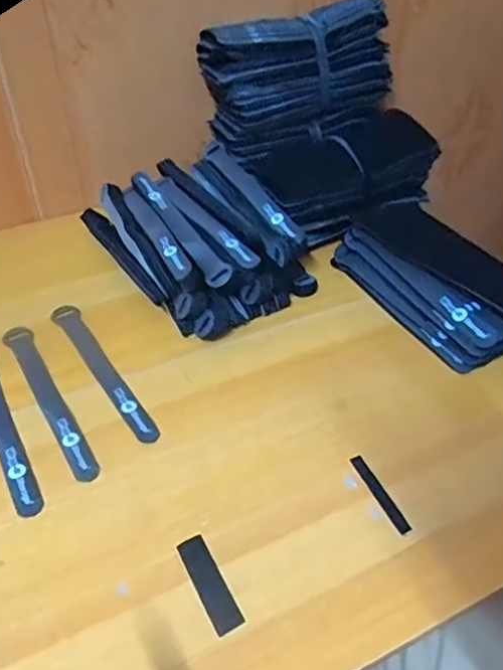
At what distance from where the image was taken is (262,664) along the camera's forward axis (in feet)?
1.182

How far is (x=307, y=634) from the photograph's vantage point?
374 mm

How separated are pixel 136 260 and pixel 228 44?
0.817 ft

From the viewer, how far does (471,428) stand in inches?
19.49

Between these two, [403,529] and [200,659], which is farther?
[403,529]

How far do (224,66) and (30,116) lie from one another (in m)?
0.221

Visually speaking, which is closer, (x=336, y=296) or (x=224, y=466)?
(x=224, y=466)

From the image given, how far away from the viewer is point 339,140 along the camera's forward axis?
679 millimetres

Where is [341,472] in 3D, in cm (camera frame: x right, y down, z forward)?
(7.2, 10.9, 46.1)

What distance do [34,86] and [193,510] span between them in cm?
48.5

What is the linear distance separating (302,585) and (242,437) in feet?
0.430

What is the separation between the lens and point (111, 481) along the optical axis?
0.455m

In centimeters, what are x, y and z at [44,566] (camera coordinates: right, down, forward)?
(-14.4, 16.2, 40.8)

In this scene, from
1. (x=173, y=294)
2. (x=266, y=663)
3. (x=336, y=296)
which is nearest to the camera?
(x=266, y=663)

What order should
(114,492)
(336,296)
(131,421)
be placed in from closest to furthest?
(114,492), (131,421), (336,296)

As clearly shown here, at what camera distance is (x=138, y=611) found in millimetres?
385

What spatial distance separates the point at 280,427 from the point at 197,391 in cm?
8.2

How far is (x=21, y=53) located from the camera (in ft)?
2.000

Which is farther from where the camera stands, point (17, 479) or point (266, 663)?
point (17, 479)

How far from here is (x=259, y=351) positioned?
0.559 metres

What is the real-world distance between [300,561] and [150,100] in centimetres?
54.7

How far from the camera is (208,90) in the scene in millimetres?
705

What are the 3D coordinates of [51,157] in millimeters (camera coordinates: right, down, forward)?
(-233, -207, 685)
